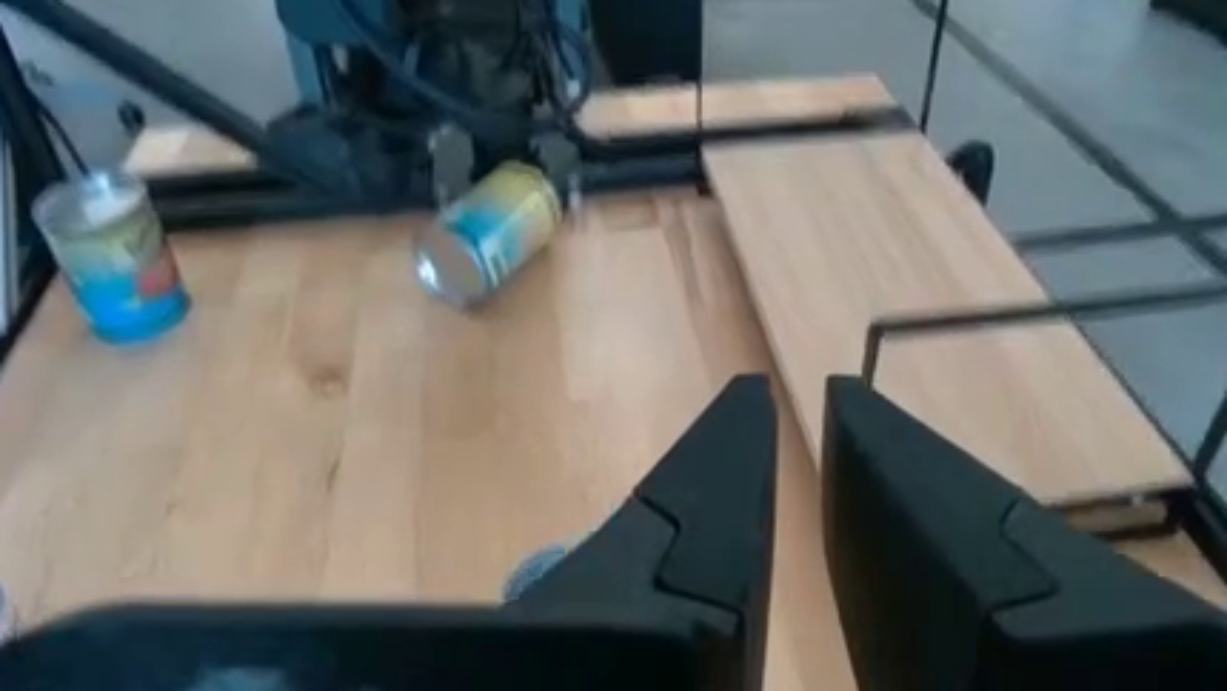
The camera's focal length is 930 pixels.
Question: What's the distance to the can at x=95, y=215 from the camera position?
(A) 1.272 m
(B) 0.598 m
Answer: (B)

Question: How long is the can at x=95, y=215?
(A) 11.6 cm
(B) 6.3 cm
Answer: (A)

